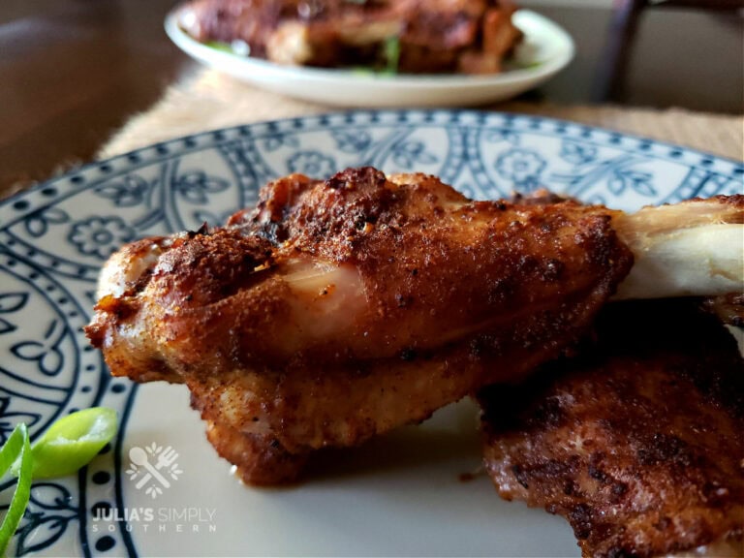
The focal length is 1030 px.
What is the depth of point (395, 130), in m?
0.585
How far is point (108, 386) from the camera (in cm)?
41.8
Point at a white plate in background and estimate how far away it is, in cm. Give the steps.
Position in the image: (397, 87)
Endpoints: (182, 49), (572, 58)
Span in pixels = √((572 − 182)² + (58 − 49)²) = 390 px
True span ≈ 25.0 cm
Distance from the camera = focal length × true span / span in pixels = 1030 × 25.0 / 390 = 66.0 cm
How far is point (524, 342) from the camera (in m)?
0.350
